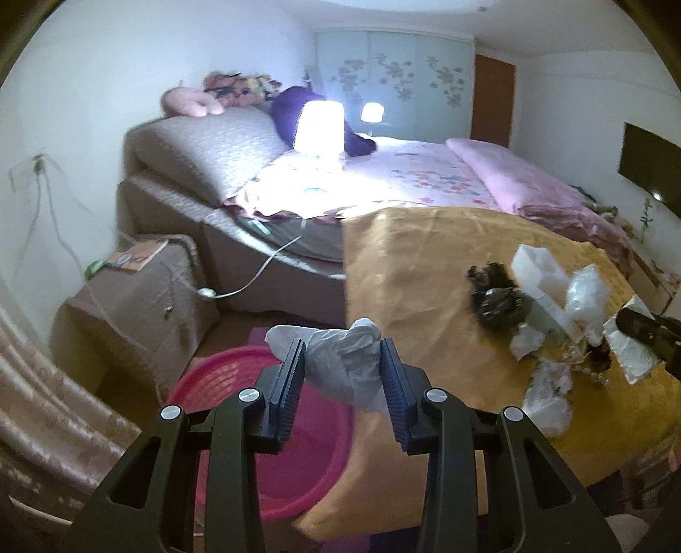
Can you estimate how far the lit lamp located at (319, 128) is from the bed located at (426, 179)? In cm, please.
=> 60.0 cm
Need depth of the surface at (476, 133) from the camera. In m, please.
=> 2.925 m
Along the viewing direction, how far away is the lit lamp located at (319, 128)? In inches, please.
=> 30.1 in
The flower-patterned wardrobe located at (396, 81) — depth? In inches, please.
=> 106.7 in
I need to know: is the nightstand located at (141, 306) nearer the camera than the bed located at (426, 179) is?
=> Yes
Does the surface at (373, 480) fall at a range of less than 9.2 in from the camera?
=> Yes
